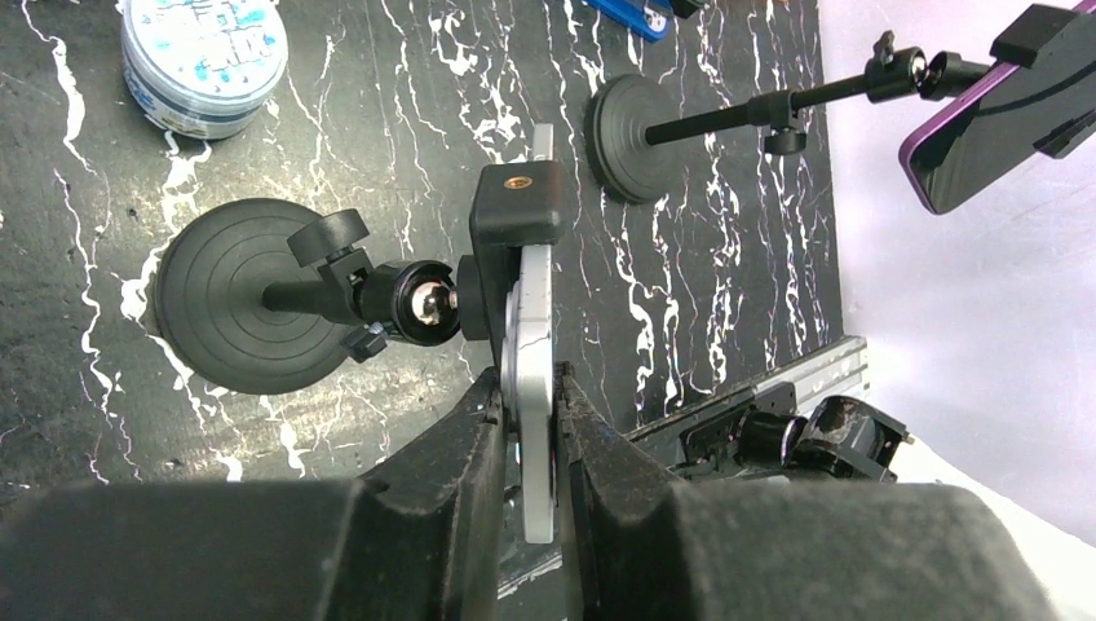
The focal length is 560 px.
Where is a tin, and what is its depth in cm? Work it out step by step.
Position in the image: (203, 58)
Opposite edges: (123, 70), (283, 70)
Size in the image = 283 − 123 = 160 px
Real size ≈ 7.1 cm
Distance = focal length × real size ÷ size in the image = 560 × 7.1 ÷ 160 = 24.9 cm
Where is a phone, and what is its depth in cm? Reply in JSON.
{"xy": [533, 325], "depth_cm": 12.4}
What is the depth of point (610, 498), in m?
0.069
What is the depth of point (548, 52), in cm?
44.4
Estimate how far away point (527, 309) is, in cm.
12.8
